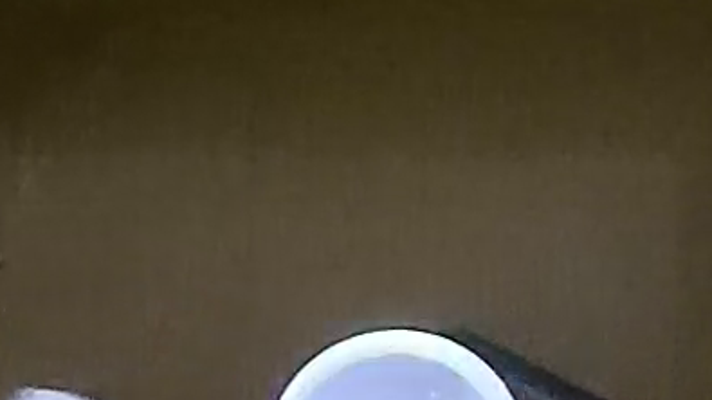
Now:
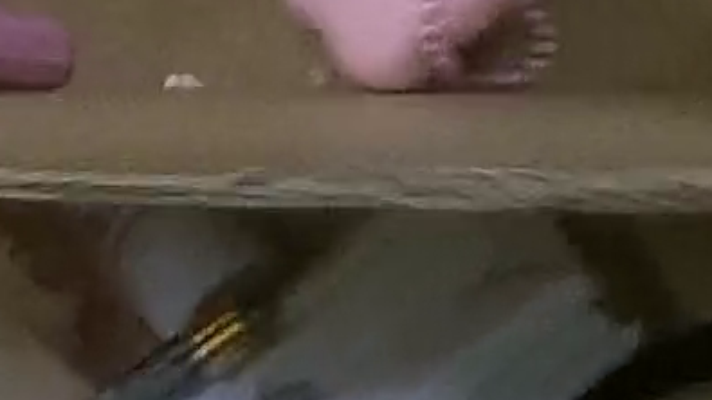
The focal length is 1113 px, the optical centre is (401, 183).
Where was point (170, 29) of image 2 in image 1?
out of view
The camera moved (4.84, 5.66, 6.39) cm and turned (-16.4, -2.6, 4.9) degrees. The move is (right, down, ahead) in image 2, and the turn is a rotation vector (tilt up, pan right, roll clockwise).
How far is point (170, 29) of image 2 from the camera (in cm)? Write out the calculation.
Same point in image 1: out of view, so can't triangulate
Estimated depth ≈ 21.2 cm
